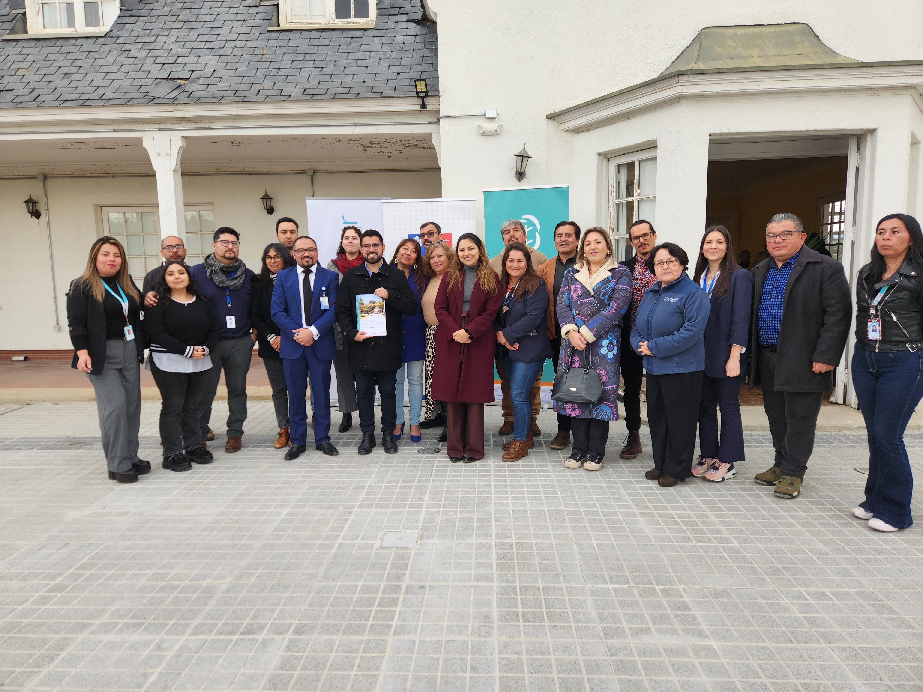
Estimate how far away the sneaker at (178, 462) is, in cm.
434.0
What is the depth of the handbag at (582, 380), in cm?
403.0
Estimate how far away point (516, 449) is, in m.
4.37
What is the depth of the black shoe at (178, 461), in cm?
434.0
